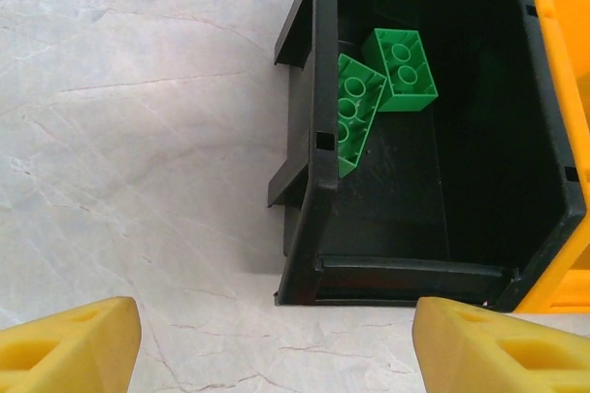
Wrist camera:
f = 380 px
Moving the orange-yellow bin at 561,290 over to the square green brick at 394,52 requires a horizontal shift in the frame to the left.
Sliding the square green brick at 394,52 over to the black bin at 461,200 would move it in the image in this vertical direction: down.
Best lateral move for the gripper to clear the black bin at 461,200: left.
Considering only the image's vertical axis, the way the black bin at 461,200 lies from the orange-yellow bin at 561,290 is up.
